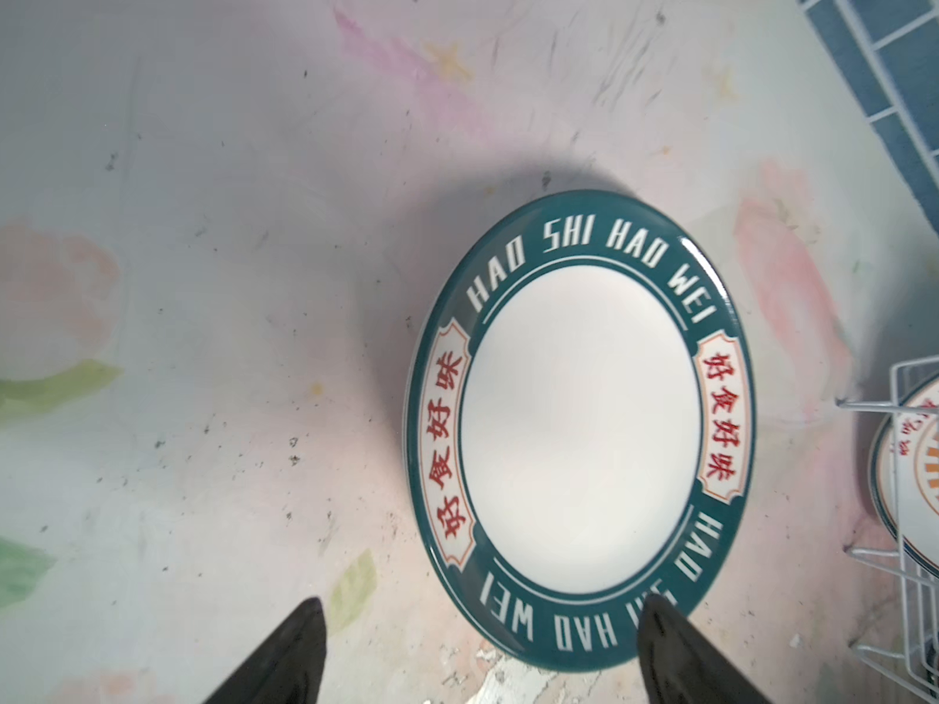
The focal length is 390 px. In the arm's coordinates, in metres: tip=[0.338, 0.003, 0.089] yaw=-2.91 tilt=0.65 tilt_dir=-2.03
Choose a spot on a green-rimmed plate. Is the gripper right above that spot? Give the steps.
Green-rimmed plate: at (578, 404)
Spot straight below the gripper: (391, 517)
Gap right in the image ~ 0.096 m
Gap up in the image ~ 0.042 m
Image right, in the arm's axes = (cos(yaw), sin(yaw)) = (cos(-2.91), sin(-2.91)) = (-0.973, -0.230)
Image up, in the arm's axes = (-sin(yaw), cos(yaw)) = (0.230, -0.973)
Move = gap right * image right + gap up * image up = 0.096 * (-0.973, -0.230) + 0.042 * (0.230, -0.973) = (-0.084, -0.063) m
New position = tip + move = (0.338, 0.003) + (-0.084, -0.063) = (0.254, -0.060) m
Distance to move = sqrt((-0.084)**2 + (-0.063)**2) = 0.105 m
Lined up (within 0.02 m)? 0.105 >= 0.02, so no
